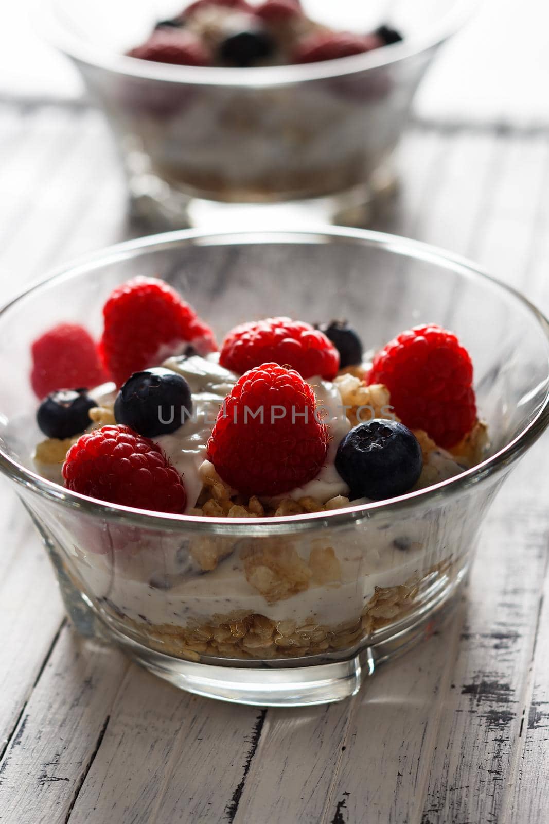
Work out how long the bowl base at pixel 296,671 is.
0.053 m
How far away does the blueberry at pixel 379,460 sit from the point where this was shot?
0.241 m
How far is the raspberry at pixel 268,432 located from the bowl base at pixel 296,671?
0.041 m
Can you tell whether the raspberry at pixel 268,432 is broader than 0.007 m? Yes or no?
yes
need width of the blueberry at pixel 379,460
0.014 m
